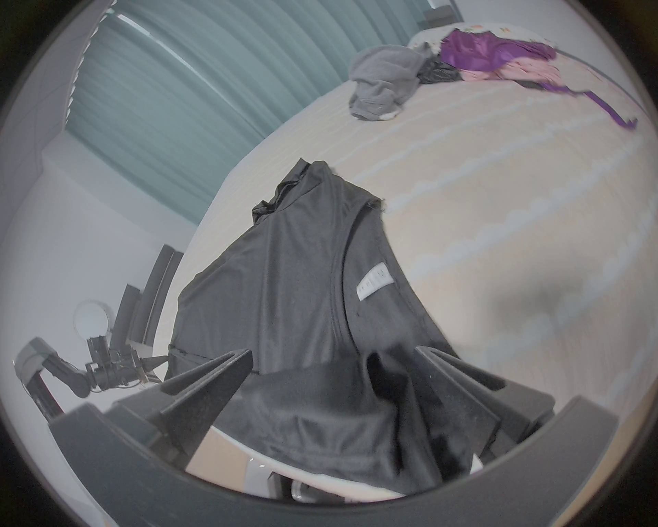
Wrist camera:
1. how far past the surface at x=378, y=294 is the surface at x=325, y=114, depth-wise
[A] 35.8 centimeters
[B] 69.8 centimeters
[A]
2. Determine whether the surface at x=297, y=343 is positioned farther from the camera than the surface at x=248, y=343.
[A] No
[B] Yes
[A]
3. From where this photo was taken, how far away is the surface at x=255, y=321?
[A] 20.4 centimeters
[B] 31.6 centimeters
[A]
